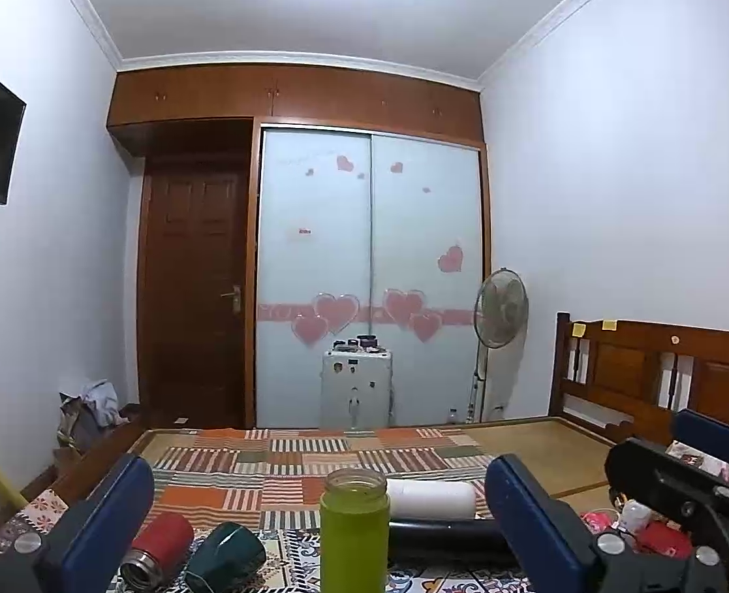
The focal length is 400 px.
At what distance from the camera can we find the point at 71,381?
1748 mm

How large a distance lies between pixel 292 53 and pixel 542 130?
1.637 m

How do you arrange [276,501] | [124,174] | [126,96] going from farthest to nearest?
[124,174] > [126,96] > [276,501]

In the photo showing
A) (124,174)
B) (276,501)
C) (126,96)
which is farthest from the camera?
(124,174)

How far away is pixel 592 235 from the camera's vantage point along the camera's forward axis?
1.672m

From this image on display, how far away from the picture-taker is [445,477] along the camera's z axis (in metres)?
1.141

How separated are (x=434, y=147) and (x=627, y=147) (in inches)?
55.76

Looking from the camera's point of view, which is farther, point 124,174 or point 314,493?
point 124,174

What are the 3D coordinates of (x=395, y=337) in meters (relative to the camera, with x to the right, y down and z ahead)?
(0.193, 0.257, 2.508)

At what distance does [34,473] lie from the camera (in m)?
1.226

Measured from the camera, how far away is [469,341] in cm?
260.5

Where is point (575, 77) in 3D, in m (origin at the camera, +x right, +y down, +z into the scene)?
(1.104, -1.145, 1.630)

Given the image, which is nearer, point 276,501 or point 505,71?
point 276,501

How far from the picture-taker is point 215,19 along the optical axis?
183.7cm

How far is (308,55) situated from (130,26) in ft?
3.875

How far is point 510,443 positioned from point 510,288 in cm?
92.6

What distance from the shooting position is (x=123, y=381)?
2.578 metres

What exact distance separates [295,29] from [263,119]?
2.084 feet

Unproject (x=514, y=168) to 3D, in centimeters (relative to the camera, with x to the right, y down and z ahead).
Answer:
(94.8, -81.2, 231.5)

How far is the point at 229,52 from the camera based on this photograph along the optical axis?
2.227 m

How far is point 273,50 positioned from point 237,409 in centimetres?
260.4

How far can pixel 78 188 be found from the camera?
5.968 feet

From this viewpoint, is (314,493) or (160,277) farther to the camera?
(160,277)
